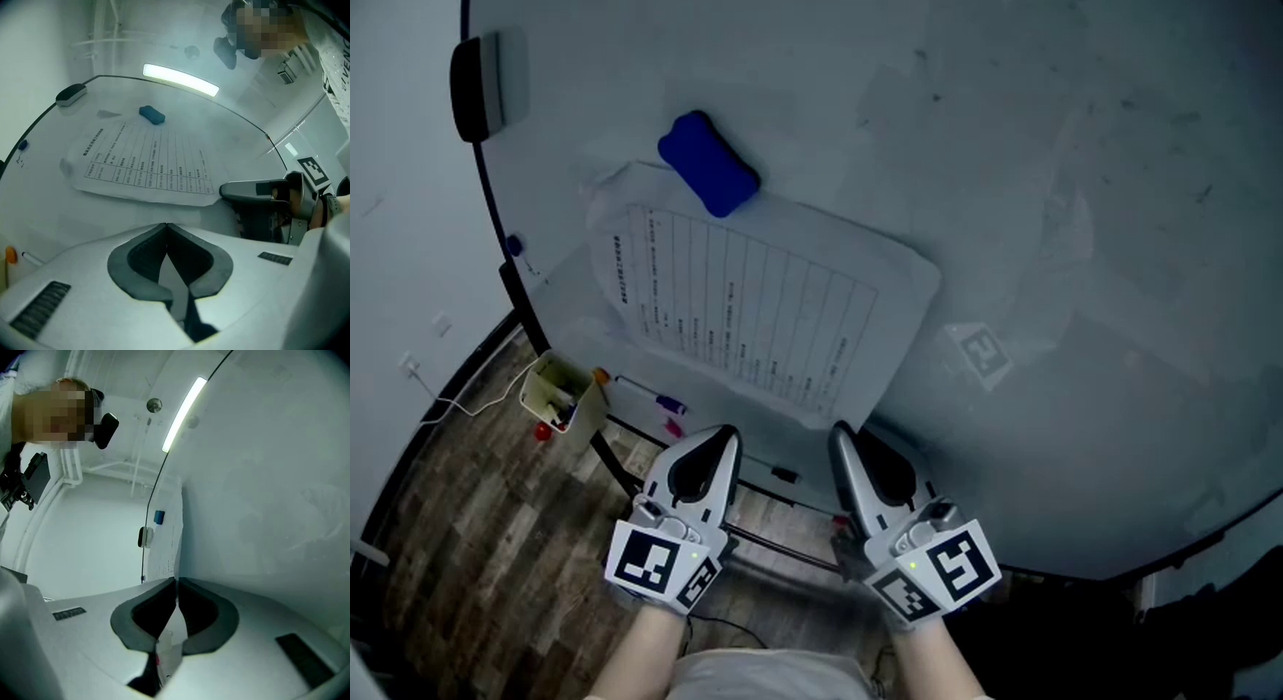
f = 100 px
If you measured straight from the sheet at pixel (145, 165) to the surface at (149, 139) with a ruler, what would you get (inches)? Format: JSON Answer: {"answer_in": 2.6}
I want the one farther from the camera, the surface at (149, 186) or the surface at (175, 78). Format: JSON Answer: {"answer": "surface at (175, 78)"}
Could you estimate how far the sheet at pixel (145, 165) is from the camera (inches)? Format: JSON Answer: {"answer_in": 6.8}
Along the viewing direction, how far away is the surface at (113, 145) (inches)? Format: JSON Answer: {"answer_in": 6.7}
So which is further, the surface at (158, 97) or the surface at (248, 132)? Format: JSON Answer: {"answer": "surface at (248, 132)"}
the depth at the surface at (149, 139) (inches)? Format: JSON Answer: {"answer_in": 8.0}
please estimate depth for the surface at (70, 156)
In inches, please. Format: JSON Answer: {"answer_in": 5.1}
